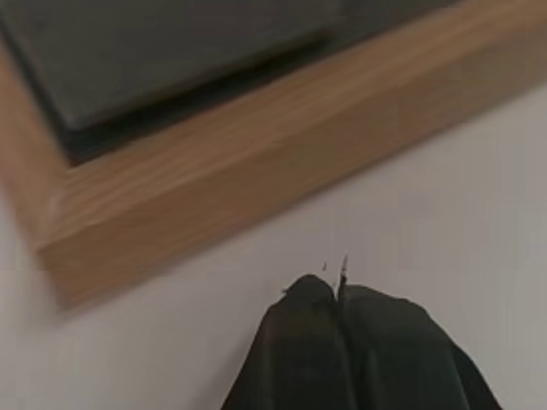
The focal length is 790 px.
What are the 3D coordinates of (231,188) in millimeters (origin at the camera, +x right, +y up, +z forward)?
(-5, 2, 101)

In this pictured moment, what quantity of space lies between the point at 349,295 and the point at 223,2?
41mm

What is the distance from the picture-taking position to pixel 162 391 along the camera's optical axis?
9.9cm

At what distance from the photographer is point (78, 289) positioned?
0.100m

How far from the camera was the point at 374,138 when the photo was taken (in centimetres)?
11.1

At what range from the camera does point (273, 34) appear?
0.101m

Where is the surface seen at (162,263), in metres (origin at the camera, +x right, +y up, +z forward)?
(-0.015, -0.008, 0.105)

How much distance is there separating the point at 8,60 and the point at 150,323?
3.8cm

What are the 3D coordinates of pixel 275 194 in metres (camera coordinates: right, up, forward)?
(0.000, 0.001, 0.107)

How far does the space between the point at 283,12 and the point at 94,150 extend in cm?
3.0

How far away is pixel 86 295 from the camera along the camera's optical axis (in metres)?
0.102

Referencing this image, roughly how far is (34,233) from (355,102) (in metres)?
0.043

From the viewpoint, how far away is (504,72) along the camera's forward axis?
118 millimetres

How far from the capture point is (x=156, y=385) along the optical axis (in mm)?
99

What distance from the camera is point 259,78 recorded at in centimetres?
10.1

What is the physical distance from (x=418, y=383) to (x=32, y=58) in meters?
0.062

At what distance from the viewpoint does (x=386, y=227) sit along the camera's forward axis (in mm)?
113
